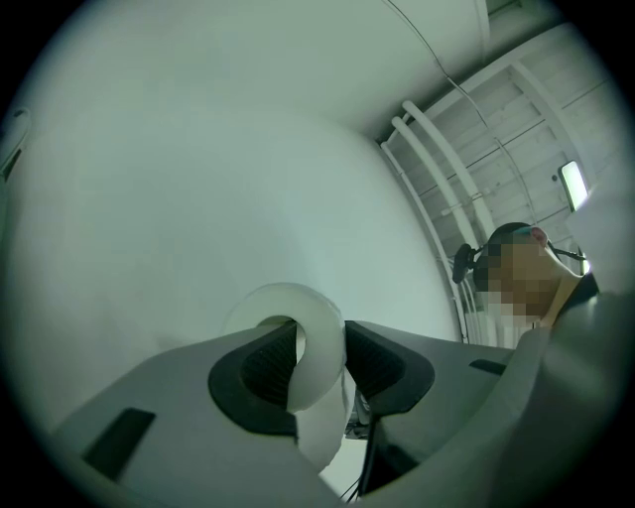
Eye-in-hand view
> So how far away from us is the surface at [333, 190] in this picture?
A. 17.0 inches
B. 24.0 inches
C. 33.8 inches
B
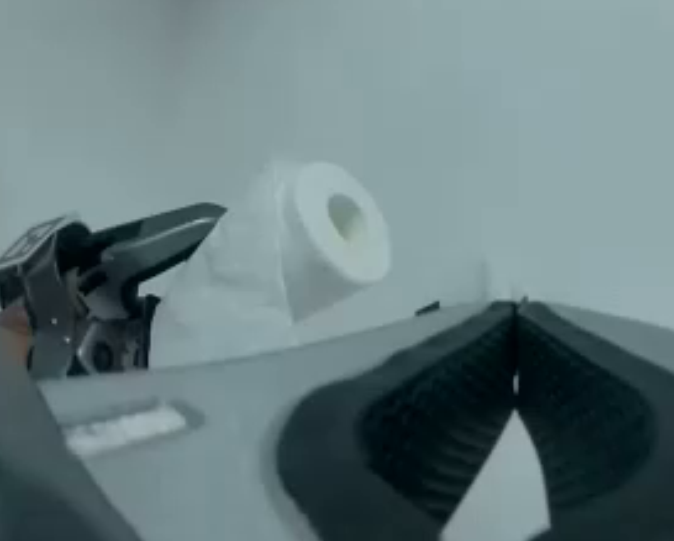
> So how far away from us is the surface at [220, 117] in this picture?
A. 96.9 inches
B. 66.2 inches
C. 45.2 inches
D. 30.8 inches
C
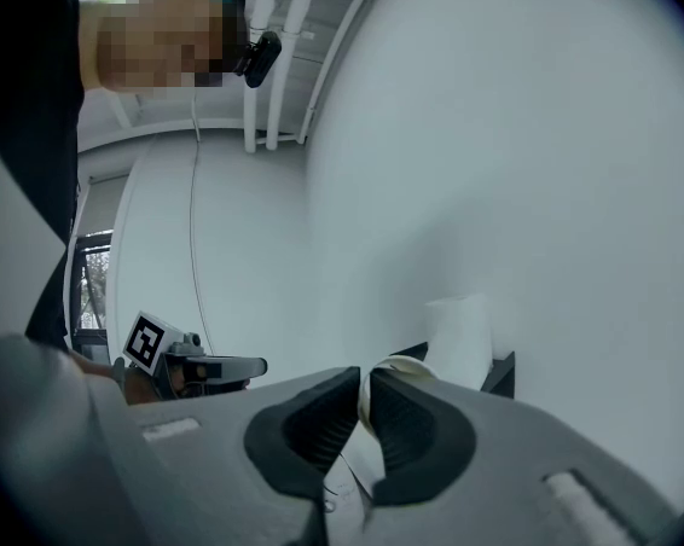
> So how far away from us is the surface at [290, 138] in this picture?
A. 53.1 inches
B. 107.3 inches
A
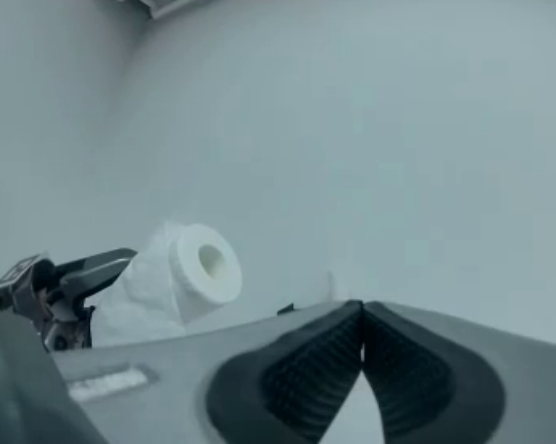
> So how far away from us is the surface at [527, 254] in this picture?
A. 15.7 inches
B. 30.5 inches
A
